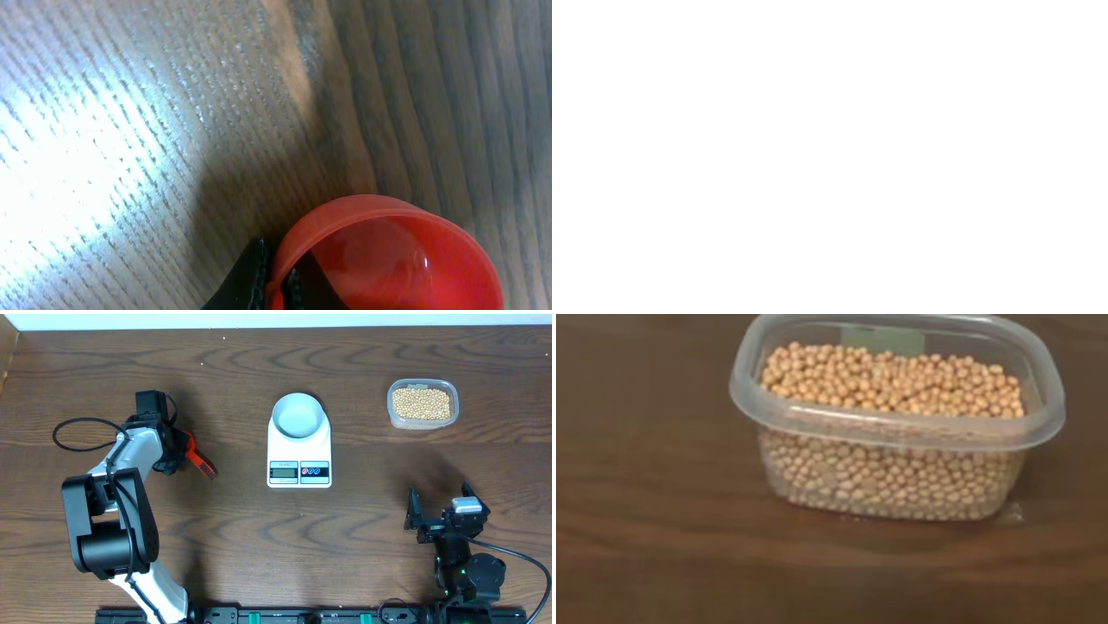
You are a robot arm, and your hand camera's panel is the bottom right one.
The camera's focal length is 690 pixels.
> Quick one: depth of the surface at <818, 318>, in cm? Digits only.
38.1
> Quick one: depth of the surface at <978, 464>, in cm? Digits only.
31.4
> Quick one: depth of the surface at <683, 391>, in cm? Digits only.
44.0
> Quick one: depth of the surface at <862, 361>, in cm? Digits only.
37.7
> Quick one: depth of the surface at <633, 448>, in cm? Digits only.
39.0
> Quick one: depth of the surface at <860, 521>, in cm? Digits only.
35.3
